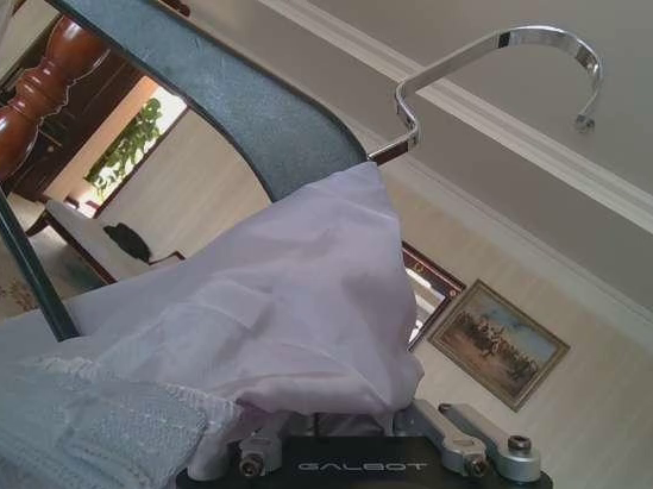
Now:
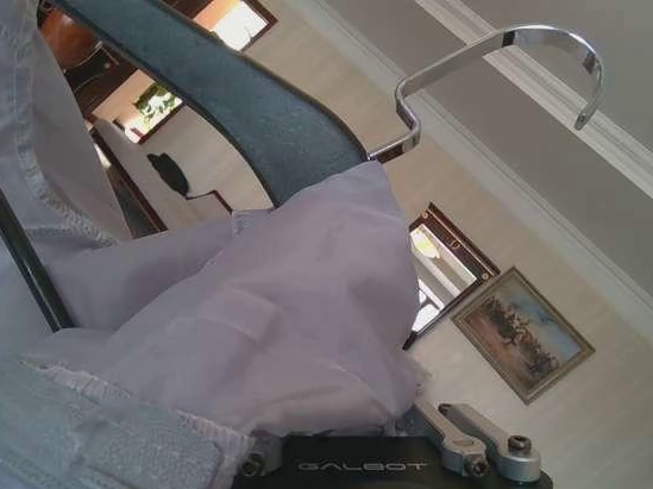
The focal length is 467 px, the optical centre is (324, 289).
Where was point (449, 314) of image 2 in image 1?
[425, 335]
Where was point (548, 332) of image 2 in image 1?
[523, 337]
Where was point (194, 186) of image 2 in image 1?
[155, 250]
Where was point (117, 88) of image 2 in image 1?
[65, 165]
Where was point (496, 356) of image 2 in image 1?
[477, 369]
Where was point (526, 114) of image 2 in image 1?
[461, 136]
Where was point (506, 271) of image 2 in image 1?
[472, 285]
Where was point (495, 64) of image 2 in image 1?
[424, 95]
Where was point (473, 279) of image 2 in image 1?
[442, 297]
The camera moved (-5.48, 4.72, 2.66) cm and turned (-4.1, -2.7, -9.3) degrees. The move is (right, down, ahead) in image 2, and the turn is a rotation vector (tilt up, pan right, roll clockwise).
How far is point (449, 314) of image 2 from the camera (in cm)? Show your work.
Match in image 1: (425, 335)
Lens distortion: small
With the camera's turn undone = (425, 335) rotated by (4.1, 2.7, 9.3) degrees = (441, 319)
Disparity in x = 441 − 449 = -8 px, too small to triangulate
Estimated depth ≈ 352.8 cm
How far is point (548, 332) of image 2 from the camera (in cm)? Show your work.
Match in image 1: (523, 337)
Lens distortion: small
With the camera's turn undone = (523, 337) rotated by (4.1, 2.7, 9.3) degrees = (540, 338)
Disparity in x = 540 − 548 = -8 px, too small to triangulate
Estimated depth ≈ 335.5 cm
